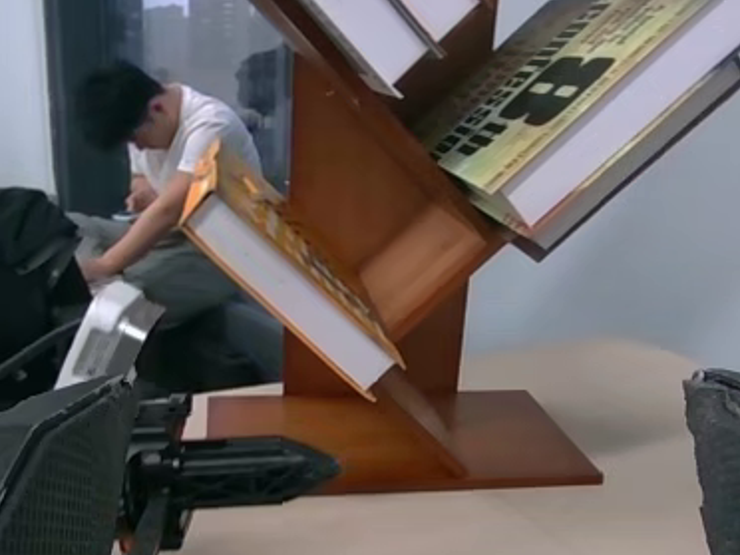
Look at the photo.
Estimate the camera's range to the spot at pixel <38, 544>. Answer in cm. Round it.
Depth: 7 centimetres.
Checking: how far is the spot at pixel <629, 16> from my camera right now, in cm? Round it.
It's about 49 centimetres away.
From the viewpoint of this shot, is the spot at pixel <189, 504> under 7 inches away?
no
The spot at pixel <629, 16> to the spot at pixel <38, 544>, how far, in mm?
Best guess: 496 millimetres.
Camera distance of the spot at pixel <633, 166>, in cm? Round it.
47 centimetres from the camera.
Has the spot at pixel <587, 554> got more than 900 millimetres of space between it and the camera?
no
